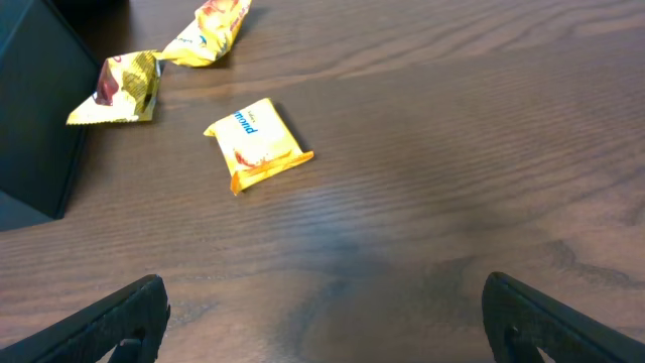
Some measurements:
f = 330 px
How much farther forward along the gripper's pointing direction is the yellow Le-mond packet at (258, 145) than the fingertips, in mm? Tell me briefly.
Around 146 millimetres forward.

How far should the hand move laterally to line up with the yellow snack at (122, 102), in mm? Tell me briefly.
Roughly 159 millimetres left.

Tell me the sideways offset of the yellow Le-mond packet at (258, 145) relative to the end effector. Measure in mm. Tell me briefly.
Estimate: 44 millimetres left.

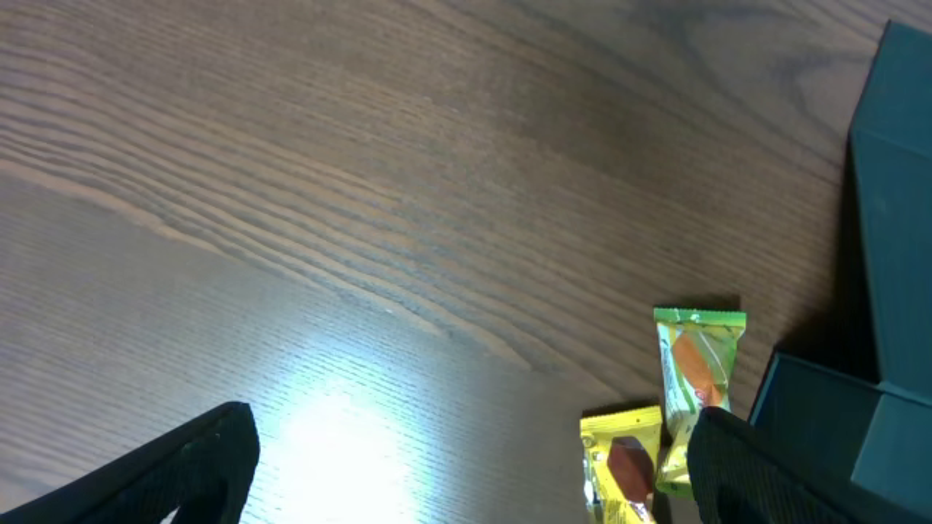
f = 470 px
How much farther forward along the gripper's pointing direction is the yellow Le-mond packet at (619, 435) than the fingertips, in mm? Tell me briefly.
Around 158 millimetres forward.

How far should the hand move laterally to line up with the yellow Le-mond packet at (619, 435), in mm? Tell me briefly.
Roughly 99 millimetres right.

